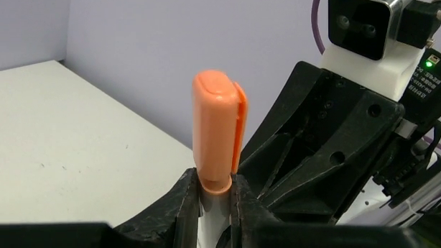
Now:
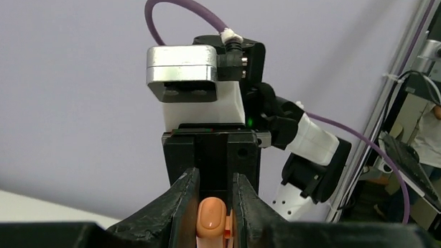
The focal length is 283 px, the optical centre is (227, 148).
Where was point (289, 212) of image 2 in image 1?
[366, 202]
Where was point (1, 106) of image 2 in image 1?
[88, 0]
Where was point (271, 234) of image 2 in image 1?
on the gripper
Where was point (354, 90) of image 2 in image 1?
out of view
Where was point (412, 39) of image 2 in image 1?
out of view
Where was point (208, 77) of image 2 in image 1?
moved
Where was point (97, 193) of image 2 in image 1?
[157, 116]
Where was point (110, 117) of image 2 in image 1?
[191, 40]
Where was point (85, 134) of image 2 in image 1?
[161, 51]
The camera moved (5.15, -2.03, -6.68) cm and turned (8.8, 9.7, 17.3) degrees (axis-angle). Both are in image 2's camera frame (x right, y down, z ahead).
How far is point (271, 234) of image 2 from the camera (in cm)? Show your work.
In image 1: it moves with the camera, so can't triangulate
Estimated depth ≈ 3.4 cm
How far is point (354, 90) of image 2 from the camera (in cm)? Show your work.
In image 1: out of view, so can't triangulate
Estimated depth ≈ 65.0 cm
